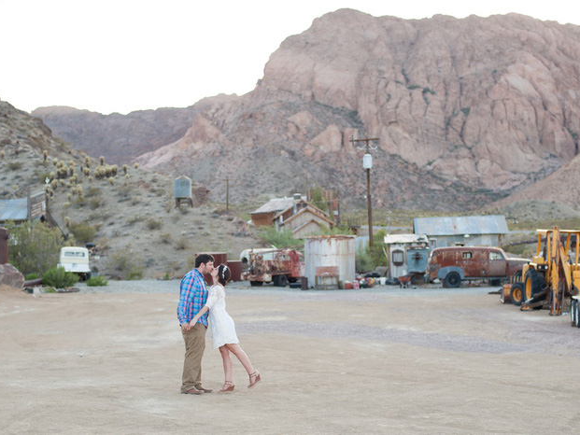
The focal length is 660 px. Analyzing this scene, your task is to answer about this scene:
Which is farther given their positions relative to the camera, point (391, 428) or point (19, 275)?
point (19, 275)

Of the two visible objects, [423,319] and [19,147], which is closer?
[423,319]

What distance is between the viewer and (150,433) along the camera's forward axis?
640 cm

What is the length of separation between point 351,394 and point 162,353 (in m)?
5.38

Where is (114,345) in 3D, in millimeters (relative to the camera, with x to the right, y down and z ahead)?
(-3720, 2723, 14084)

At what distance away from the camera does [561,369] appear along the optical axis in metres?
10.5

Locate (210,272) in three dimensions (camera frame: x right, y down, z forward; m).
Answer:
(-1.05, 0.73, 8.80)

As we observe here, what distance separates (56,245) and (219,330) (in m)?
30.6

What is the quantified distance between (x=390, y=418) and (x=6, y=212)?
46404mm

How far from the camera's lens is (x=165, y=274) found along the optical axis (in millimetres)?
42272

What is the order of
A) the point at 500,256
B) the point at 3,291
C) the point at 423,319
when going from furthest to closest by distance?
the point at 500,256, the point at 3,291, the point at 423,319

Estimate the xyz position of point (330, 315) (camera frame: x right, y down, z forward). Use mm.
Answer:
(1210, 2967, 19888)

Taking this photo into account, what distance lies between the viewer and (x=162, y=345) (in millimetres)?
14011

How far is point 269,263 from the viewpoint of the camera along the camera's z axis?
35.8 meters

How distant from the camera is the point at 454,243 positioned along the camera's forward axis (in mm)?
47796

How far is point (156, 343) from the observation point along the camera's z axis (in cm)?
1435

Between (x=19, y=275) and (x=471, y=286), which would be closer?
(x=19, y=275)

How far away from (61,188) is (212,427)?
56.9 metres

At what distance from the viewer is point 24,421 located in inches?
269

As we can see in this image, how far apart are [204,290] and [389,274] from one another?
95.4 ft

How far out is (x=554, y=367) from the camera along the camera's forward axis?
10675 millimetres

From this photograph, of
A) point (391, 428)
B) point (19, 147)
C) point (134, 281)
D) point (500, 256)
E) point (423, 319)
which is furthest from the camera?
point (19, 147)

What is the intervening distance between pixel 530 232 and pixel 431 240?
31097 mm
